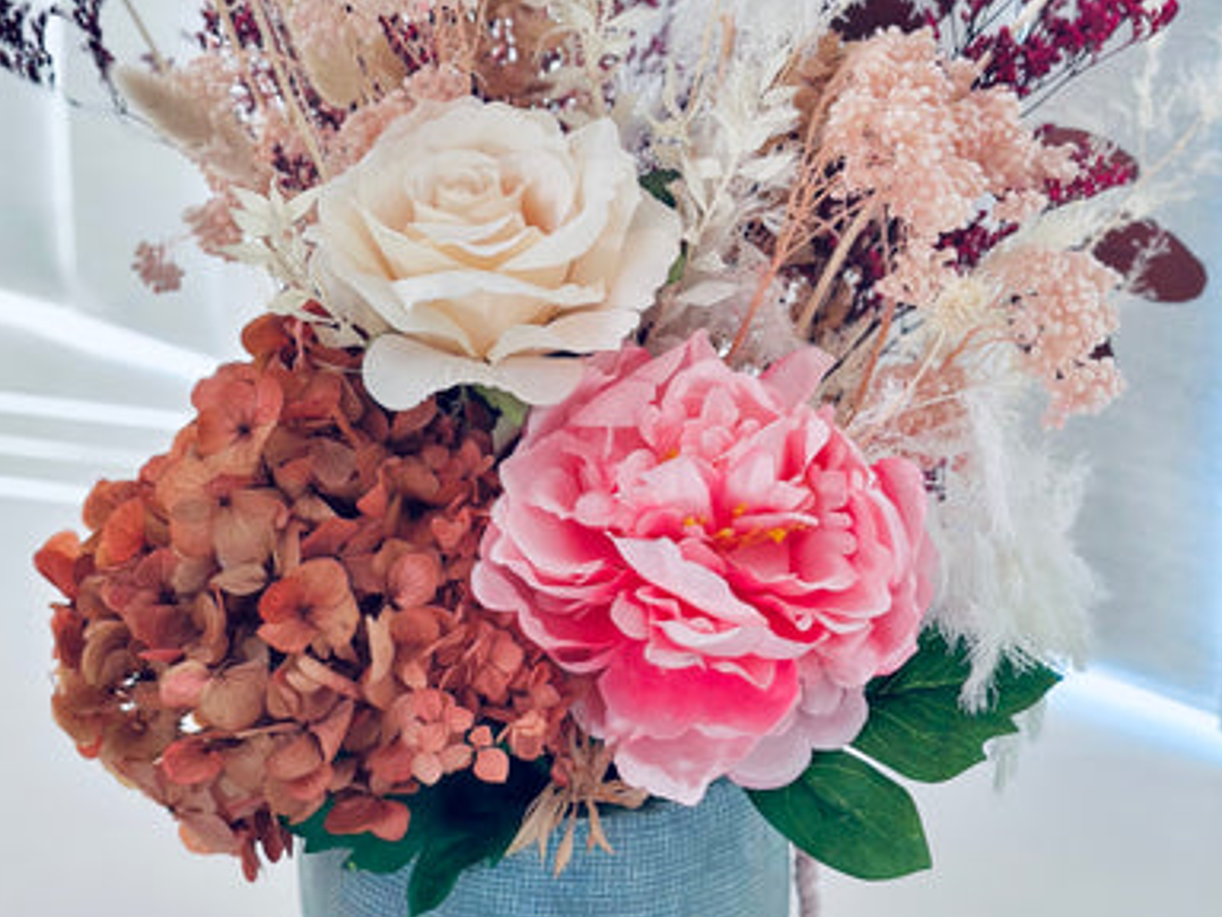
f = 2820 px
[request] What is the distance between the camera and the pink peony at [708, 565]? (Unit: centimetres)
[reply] 75.7 cm
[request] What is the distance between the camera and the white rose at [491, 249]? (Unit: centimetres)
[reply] 74.8 cm
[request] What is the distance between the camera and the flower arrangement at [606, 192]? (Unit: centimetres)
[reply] 76.3 cm
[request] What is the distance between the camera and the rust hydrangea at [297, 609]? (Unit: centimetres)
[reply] 77.4 cm
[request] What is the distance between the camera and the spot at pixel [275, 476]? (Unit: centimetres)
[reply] 79.5 cm
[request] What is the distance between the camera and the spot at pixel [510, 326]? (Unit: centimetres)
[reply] 76.6 cm
